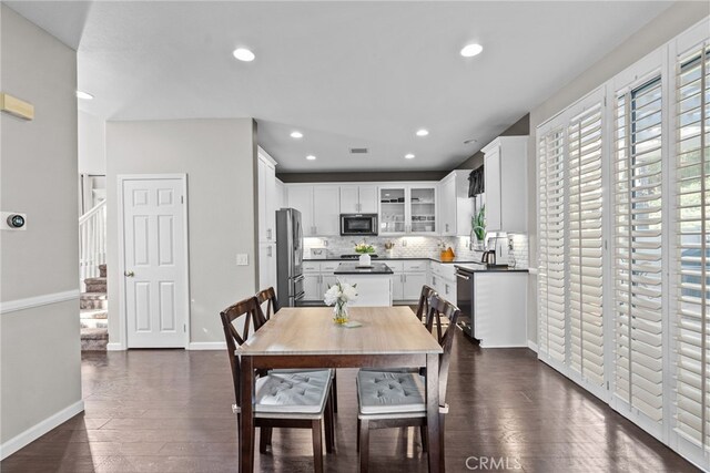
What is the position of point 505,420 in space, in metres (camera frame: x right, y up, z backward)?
(1.07, -1.31, -2.50)

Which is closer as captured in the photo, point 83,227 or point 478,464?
point 478,464

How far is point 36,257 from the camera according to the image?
2.37m

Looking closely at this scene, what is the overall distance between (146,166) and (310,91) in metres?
2.26

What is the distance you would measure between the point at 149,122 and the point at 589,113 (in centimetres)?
454

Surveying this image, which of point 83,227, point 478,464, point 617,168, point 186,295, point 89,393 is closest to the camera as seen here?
point 478,464

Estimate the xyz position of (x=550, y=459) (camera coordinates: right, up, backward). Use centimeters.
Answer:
(114, -130, -205)

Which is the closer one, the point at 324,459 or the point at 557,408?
the point at 324,459

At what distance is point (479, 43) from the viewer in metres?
2.57

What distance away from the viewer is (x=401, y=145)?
5.45 meters

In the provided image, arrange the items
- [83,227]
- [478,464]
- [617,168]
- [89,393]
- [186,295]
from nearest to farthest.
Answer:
[478,464] < [617,168] < [89,393] < [186,295] < [83,227]

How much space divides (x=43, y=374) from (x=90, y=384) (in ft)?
3.22

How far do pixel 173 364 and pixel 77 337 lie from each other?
1209mm

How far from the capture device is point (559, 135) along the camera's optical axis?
10.8 feet

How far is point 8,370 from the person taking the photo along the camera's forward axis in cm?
217

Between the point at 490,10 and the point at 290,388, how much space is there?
256 centimetres

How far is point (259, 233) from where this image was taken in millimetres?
4367

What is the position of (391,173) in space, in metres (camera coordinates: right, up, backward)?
(0.77, 1.35, -7.50)

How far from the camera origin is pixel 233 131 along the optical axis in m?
4.14

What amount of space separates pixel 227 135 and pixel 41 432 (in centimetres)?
313

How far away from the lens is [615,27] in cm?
240

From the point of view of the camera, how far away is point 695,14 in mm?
1996

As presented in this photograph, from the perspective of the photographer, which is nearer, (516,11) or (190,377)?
(516,11)
